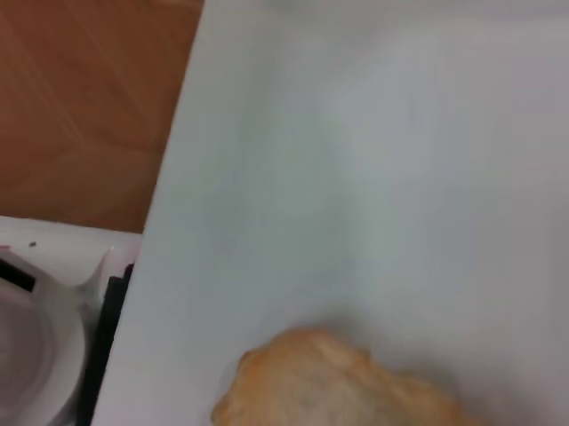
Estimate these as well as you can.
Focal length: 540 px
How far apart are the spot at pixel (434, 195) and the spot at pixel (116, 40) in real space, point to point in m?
Roughly 1.098 meters
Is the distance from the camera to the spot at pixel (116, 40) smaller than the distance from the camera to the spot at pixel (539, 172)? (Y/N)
N
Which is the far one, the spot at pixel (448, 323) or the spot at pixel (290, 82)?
The spot at pixel (290, 82)
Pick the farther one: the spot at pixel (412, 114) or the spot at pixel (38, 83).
The spot at pixel (38, 83)
